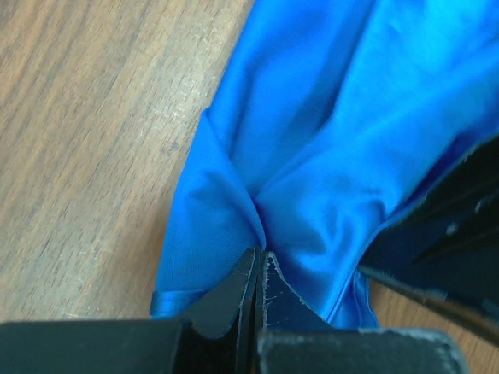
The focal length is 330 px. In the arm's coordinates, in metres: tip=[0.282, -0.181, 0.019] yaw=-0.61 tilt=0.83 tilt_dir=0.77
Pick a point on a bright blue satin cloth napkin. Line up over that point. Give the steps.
Bright blue satin cloth napkin: at (350, 94)
Where the gripper would land: (258, 256)
Gap right in the image ≈ 0.044 m
Gap up in the image ≈ 0.076 m
Image right, in the arm's axes = (cos(yaw), sin(yaw)) = (cos(-0.61), sin(-0.61)) = (0.820, -0.573)
Image up, in the arm's axes = (-sin(yaw), cos(yaw)) = (0.573, 0.820)
Move = gap right × image right + gap up × image up = 0.044 × (0.820, -0.573) + 0.076 × (0.573, 0.820) = (0.080, 0.037) m
Target = tip + move = (0.282, -0.181) + (0.080, 0.037) = (0.362, -0.144) m
Length of the move = √(0.080² + 0.037²) = 0.088 m
Lined up before moving (within 0.02 m)? 0.088 ≥ 0.02, so no
